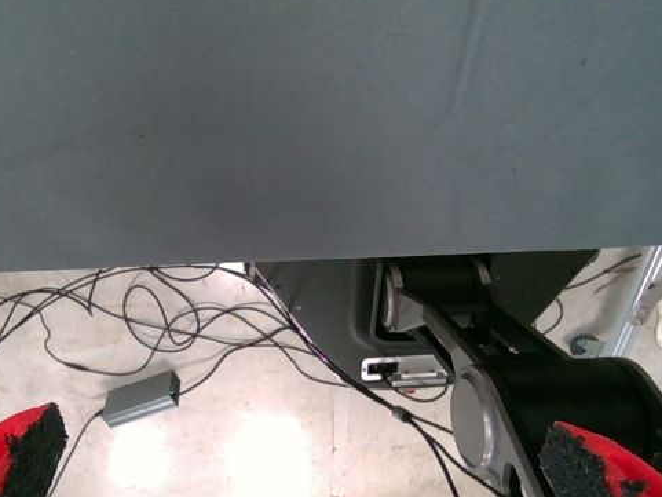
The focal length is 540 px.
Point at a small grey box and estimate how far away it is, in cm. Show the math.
Pixel: (141, 399)
Edges: (103, 412), (179, 385)
Apparent span = sqrt((179 - 103)^2 + (412 - 385)^2) = 81 px
Actual span ≈ 22.4 cm
Distance from the camera = focal length * actual span / apparent span = 540 * 22.4 / 81 = 149.3 cm
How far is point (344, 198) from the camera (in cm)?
23.3
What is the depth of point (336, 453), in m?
1.696
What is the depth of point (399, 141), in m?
0.219
